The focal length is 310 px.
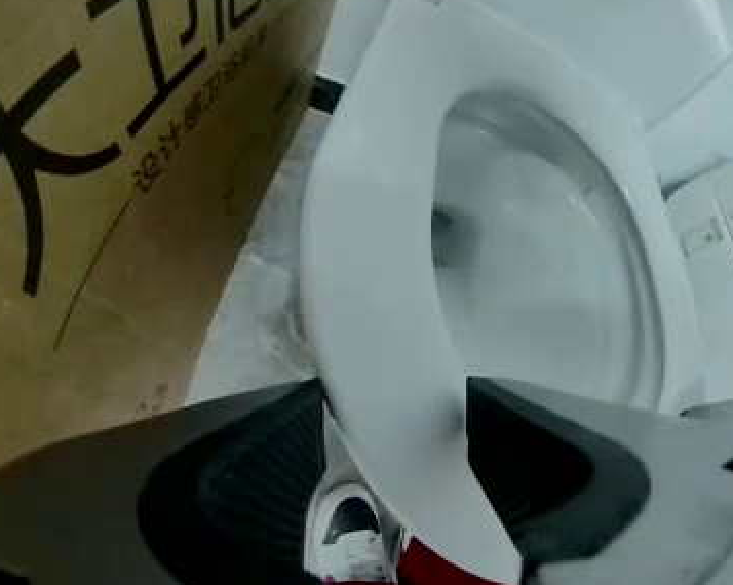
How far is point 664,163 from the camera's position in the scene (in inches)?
20.85

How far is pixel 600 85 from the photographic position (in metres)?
0.239

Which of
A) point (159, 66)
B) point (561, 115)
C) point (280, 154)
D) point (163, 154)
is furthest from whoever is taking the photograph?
point (280, 154)

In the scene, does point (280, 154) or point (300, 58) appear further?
point (280, 154)

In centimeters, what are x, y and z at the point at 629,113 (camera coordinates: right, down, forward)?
(31.4, -20.1, 25.4)

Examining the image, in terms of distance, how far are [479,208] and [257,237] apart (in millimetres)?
364

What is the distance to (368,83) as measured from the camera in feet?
0.504

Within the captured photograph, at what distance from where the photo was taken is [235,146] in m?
0.284

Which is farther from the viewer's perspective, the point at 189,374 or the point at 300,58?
the point at 189,374

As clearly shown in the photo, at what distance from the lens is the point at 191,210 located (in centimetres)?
24.6

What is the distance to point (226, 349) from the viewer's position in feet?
1.574

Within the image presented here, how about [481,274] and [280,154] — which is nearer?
[481,274]

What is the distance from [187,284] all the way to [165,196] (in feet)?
0.451

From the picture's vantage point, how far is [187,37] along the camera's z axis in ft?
0.419

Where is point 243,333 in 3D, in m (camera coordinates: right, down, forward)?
(-0.195, 0.069, 0.490)

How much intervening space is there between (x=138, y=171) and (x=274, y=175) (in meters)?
0.425

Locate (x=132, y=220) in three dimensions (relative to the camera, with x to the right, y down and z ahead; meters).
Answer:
(-0.142, -0.037, 0.162)

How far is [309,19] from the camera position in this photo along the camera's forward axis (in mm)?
306

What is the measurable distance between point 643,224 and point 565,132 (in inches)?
4.87

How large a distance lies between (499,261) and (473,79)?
0.240 meters

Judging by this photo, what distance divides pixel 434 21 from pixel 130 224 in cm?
26.6

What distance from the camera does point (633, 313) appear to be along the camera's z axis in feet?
0.805

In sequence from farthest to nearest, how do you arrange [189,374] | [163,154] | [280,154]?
[280,154] → [189,374] → [163,154]
